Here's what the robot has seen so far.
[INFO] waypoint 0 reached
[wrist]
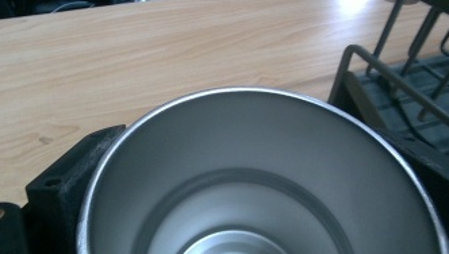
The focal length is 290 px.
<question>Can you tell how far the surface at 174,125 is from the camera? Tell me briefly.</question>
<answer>Roughly 8 centimeters from the viewpoint.</answer>
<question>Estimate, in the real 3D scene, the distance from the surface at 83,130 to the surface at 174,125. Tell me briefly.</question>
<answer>I get 15 centimeters.</answer>
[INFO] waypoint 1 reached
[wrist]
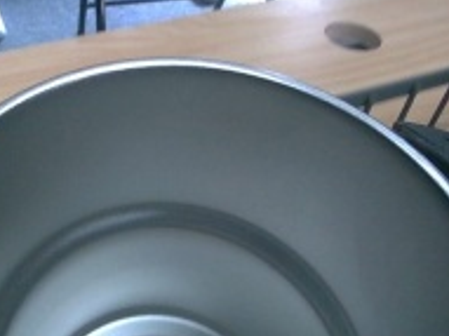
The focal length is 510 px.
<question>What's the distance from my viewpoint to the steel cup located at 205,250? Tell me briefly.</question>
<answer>10 centimeters, roughly.</answer>
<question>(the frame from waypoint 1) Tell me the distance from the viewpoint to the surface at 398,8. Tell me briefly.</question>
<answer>53 centimeters or so.</answer>
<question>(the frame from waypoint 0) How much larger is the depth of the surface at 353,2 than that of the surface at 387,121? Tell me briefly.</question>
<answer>About 20 centimeters further away.</answer>
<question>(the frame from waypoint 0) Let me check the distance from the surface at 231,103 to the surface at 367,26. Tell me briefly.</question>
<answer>It's about 30 centimeters.</answer>
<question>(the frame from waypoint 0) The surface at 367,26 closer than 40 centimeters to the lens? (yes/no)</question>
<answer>yes</answer>
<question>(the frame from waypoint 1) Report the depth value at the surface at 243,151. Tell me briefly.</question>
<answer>9 centimeters from the camera.</answer>
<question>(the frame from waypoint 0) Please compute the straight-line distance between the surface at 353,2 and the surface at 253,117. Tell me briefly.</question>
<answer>Roughly 35 centimeters in a straight line.</answer>
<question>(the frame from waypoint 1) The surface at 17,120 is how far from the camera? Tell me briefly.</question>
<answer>About 7 centimeters.</answer>
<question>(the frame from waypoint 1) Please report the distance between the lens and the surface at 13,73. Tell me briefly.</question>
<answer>Around 38 centimeters.</answer>
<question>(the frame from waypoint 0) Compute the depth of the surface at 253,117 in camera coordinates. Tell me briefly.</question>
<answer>Roughly 8 centimeters from the viewpoint.</answer>
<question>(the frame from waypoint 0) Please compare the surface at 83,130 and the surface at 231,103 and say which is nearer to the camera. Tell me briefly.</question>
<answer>Pretty sure it's the surface at 231,103.</answer>
